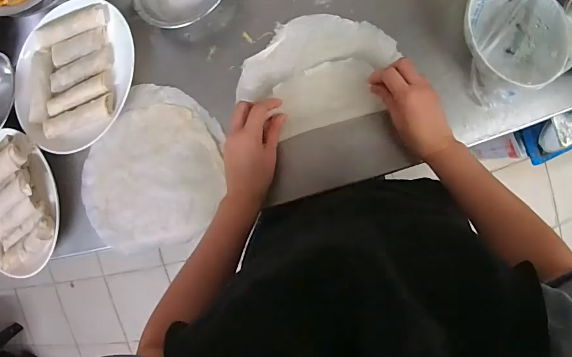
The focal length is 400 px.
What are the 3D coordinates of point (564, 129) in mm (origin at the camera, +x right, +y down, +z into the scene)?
(606, -88, 706)

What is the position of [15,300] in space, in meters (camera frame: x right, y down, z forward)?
(-1.319, 0.647, 1.555)

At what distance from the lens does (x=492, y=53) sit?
1.503ft

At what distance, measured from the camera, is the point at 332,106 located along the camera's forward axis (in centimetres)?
52.2

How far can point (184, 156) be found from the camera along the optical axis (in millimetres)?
561

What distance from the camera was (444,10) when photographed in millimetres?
569

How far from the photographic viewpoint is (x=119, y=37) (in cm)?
54.0

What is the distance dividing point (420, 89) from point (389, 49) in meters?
0.103

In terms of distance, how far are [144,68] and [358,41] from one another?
34.2 cm

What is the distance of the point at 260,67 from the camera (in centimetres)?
54.7

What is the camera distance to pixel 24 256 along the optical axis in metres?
0.553

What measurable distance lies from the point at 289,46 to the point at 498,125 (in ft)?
1.077

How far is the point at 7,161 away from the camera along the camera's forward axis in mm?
491

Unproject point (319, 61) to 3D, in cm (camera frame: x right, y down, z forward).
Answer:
(4.6, -16.3, 53.8)

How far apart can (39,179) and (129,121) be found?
0.199 m

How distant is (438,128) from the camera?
1.456 ft
